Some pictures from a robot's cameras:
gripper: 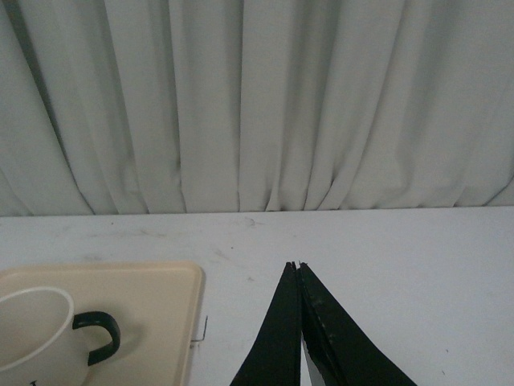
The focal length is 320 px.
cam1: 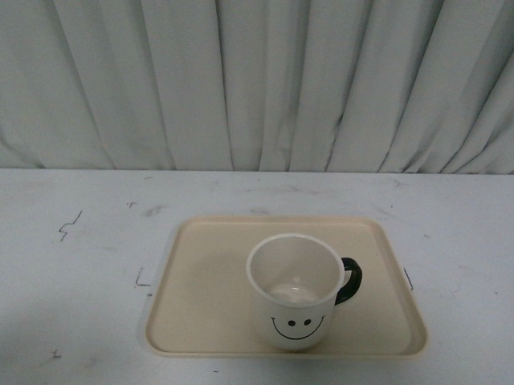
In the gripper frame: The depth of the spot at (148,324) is 15.7 inches.
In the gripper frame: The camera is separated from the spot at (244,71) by 18.1 inches.
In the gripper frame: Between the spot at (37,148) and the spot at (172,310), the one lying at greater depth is the spot at (37,148).
